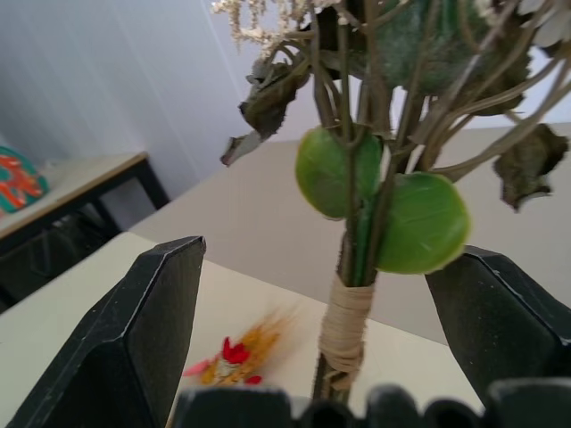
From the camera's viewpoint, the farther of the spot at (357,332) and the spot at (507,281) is the spot at (357,332).
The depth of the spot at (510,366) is 2.7 inches.
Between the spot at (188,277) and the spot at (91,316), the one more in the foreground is the spot at (91,316).
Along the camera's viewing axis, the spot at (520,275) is 2.8 inches out.
